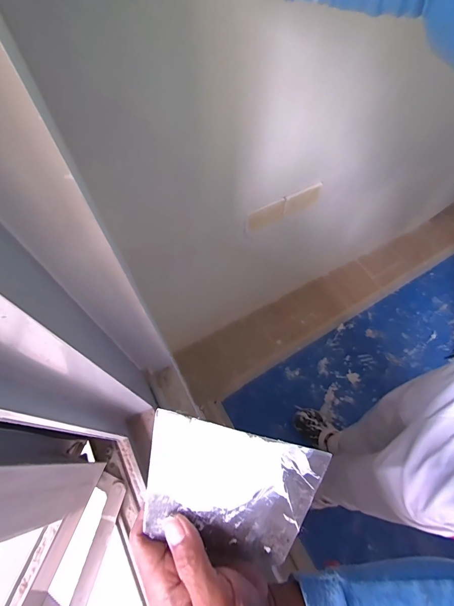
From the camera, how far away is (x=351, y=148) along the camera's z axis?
5.189 ft

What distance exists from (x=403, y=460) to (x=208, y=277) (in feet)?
3.721

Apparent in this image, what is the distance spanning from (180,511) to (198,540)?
2.3 cm

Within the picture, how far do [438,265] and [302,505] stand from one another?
5.626 feet

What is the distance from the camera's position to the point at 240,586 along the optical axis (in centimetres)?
22.1

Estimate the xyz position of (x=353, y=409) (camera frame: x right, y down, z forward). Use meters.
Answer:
(0.509, 0.429, 1.267)

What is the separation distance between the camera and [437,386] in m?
0.609

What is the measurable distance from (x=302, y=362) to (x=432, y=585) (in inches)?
43.18

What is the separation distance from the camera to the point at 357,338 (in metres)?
1.411

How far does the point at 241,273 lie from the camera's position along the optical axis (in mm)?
1585

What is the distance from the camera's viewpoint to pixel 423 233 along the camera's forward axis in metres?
1.664

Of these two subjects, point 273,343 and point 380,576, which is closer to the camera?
point 380,576

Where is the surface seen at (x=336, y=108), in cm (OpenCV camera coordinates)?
(51.9, -91.8, 148.4)

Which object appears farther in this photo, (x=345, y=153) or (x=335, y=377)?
(x=345, y=153)

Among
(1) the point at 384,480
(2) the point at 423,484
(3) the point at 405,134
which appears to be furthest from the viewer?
(3) the point at 405,134

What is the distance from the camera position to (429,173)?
1610 millimetres

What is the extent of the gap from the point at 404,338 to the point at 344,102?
1119 mm

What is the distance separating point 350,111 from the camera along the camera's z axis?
4.875 ft

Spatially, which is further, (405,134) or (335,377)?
(405,134)

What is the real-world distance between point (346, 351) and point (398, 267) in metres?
0.538

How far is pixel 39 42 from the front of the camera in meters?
0.785

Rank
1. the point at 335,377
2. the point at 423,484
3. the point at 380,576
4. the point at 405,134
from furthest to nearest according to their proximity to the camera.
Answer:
the point at 405,134, the point at 335,377, the point at 423,484, the point at 380,576

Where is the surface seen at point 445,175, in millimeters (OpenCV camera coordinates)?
(1121, -652, 1612)
